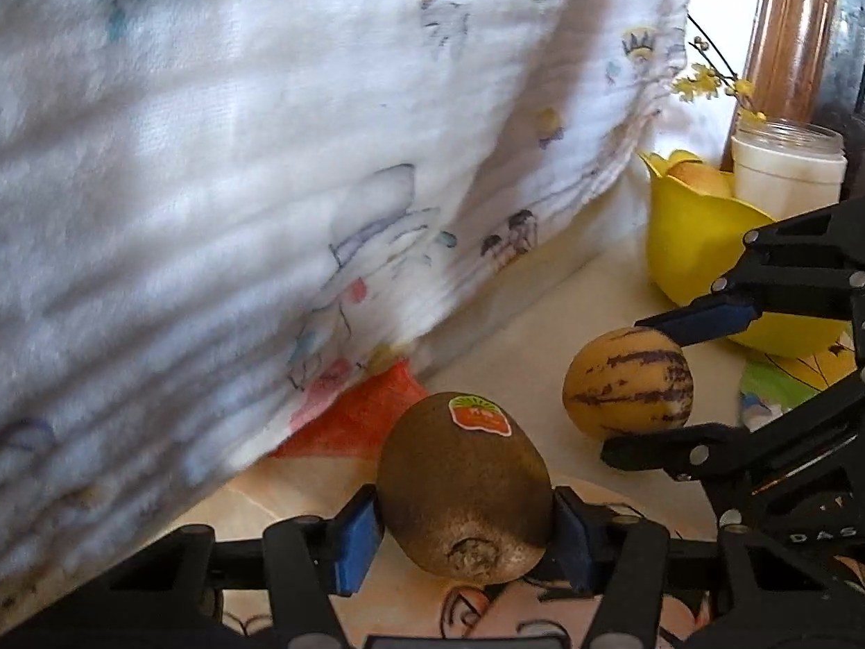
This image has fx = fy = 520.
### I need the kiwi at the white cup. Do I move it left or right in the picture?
right

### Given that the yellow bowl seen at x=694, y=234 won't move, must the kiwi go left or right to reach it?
right

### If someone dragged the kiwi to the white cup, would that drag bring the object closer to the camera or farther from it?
farther

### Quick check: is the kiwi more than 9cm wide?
no

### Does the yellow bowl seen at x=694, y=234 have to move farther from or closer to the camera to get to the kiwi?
closer

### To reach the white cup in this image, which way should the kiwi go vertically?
up

